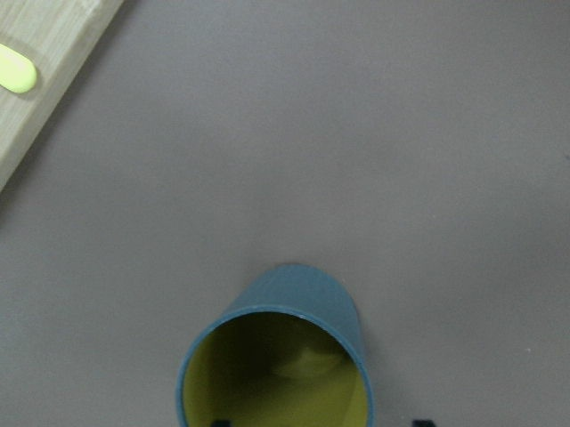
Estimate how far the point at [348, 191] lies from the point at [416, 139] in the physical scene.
Somewhere around 5.0 centimetres.
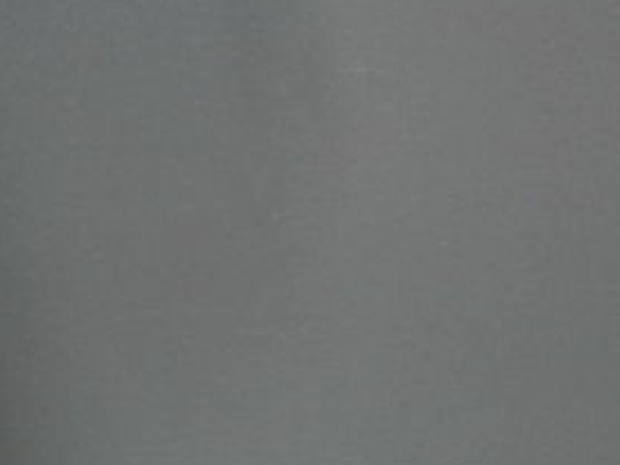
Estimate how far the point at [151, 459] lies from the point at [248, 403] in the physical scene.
Somewhere around 3.5 centimetres.
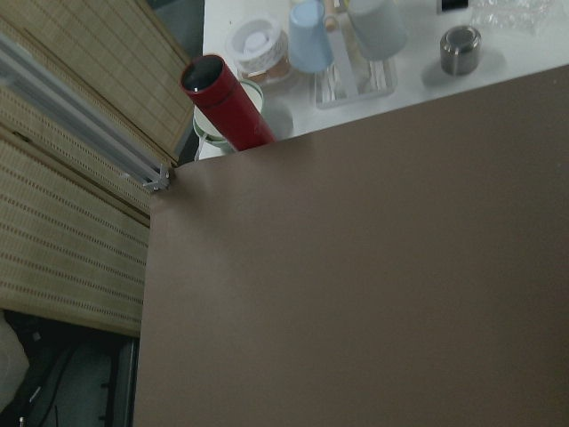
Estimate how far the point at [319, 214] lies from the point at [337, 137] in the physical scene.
Somewhere around 9.6 centimetres.
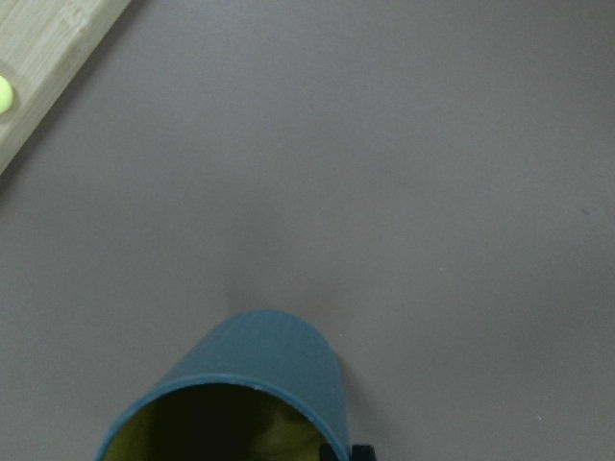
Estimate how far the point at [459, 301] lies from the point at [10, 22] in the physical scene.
Somewhere around 29.4 centimetres.
